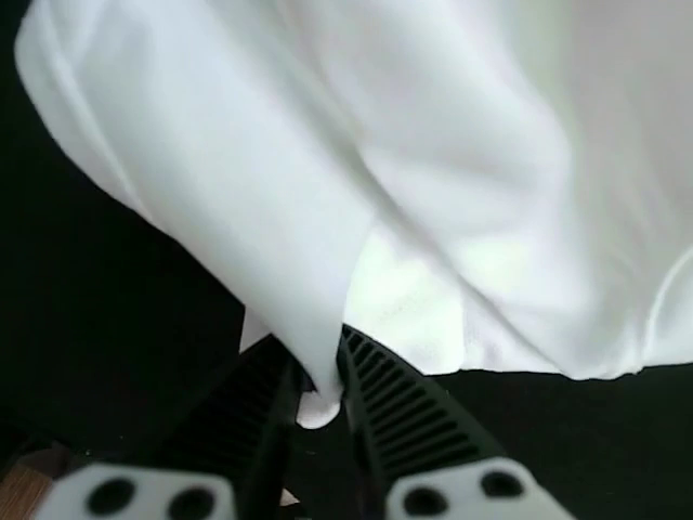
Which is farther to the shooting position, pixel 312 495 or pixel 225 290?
pixel 312 495

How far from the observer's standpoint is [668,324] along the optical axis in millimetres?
139

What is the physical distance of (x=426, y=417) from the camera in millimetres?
94

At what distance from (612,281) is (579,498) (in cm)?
11.9

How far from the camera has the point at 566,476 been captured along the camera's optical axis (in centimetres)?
20.0

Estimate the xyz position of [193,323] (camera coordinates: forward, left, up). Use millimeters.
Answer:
(166, 50, -24)

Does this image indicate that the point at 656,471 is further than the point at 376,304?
Yes

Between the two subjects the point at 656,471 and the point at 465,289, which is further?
the point at 656,471

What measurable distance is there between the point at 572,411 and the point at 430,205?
0.10m

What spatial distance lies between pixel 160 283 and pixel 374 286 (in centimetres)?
6.8

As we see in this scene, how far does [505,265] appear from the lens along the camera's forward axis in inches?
5.48

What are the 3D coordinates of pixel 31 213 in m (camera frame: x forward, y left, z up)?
(0.145, 0.091, 0.011)

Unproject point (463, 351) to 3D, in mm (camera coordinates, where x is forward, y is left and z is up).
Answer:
(155, -39, -31)

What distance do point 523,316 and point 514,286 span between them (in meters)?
0.01

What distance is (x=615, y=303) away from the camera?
144mm

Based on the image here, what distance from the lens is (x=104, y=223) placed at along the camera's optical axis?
0.14 meters

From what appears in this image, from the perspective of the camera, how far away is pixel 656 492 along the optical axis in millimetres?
200

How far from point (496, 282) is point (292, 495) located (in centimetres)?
16.0

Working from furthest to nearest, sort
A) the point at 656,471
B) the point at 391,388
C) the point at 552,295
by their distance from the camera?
the point at 656,471 → the point at 552,295 → the point at 391,388

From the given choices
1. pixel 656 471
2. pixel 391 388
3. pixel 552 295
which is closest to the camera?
pixel 391 388

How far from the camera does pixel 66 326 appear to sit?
0.568 feet

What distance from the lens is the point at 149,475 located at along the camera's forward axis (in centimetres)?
7.6

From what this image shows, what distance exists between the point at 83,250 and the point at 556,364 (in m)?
0.15
